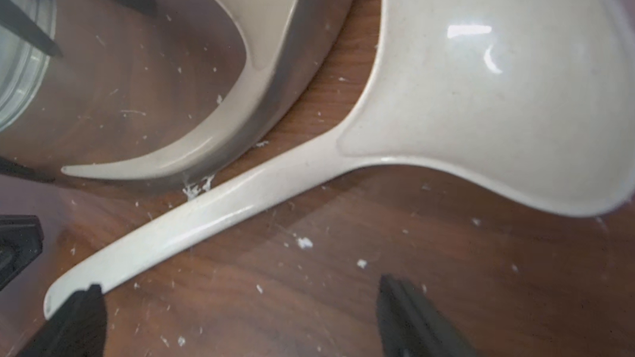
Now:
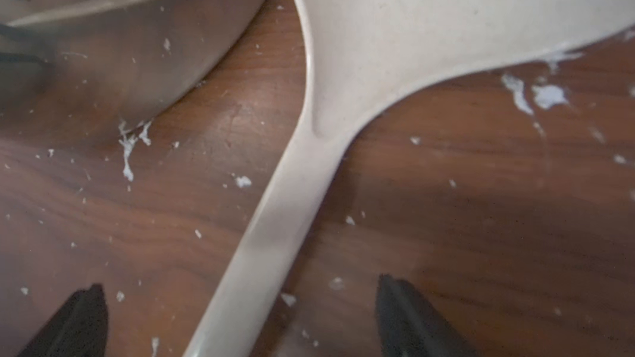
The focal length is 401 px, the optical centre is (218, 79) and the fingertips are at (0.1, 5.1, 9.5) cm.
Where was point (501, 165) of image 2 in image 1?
[564, 255]
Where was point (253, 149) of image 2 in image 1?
[315, 213]
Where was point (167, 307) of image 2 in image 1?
out of view
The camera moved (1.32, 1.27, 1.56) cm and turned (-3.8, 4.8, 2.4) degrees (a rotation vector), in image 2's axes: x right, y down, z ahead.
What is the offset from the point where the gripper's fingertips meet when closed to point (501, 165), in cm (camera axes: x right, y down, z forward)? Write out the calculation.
Same point in image 1: (564, 255)
Lens distortion: small, but non-square pixels can throw off triangulation
Depth by eye ≈ 10.4 cm
Right of the camera = (x - centre x) · depth / focal length = (501 - 218) · 10.4 / 401 = 7.3 cm
Down from the camera = (y - centre y) · depth / focal length = (165 - 79) · 10.4 / 401 = 2.2 cm
From the fingertips = (right, down, depth) - fingertips = (7.3, 2.2, 10.4) - (0.1, 5.1, 9.5) = (7.2, -2.9, 0.9) cm
Between the fingers? no
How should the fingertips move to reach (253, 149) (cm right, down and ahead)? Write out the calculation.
Same point in image 1: (315, 213)
Lens distortion: small
With the camera's turn undone = (315, 213) rotated by (3.8, -4.8, -2.4) degrees = (283, 179)
Disparity in x = 283 - 253 = 30 px
Pixels from centre = 283 - 218 = 65 px
Depth = (focal length · move right - pixels from centre · move ahead) / disparity = (401 · 1.32 - 65 · 1.56) / 30 = (529.32 - 101.4) / 30 = 427.92 / 30 = 14.3 cm
Right of the camera ≈ 1.2 cm
Down from the camera ≈ 2.3 cm
From the fingertips = (right, down, depth) - fingertips = (1.2, 2.3, 14.3) - (0.1, 5.1, 9.5) = (1.1, -2.8, 4.8) cm
Between the fingers? no
